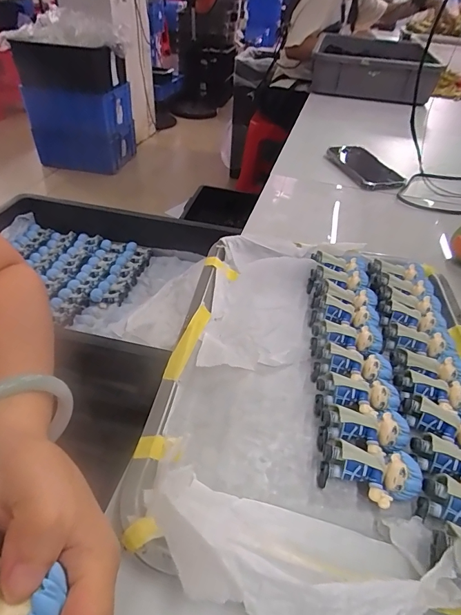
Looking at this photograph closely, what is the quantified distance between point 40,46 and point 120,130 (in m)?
0.590

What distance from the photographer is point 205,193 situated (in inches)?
58.14

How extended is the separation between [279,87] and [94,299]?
1531 millimetres

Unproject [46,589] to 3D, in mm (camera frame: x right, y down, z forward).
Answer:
(-60, 92, 125)

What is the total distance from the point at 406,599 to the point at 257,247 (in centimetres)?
34.5

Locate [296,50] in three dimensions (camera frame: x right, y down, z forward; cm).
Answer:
(26.7, -103.8, 155.7)

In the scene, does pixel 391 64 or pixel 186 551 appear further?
pixel 391 64

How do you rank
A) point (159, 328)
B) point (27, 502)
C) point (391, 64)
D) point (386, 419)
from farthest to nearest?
1. point (391, 64)
2. point (159, 328)
3. point (386, 419)
4. point (27, 502)

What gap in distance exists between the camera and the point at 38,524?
0.393 feet

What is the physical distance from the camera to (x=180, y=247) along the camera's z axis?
2.971 feet

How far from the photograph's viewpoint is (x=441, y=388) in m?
0.295

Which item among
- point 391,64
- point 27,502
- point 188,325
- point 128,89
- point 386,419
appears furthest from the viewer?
point 128,89

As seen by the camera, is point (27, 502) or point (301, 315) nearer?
point (27, 502)

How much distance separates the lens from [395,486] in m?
0.240

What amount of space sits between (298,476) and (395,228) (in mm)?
481

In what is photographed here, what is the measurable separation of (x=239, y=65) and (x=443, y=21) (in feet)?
3.599

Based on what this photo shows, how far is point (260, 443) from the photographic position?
0.918 feet

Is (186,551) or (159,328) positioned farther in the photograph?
(159,328)

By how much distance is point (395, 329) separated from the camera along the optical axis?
0.344 metres

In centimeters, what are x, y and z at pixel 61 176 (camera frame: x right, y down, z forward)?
(-108.4, -83.7, 245.9)

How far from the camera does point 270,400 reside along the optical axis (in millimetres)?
307

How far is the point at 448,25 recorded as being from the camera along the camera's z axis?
154.0cm

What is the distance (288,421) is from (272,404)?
0.058 feet
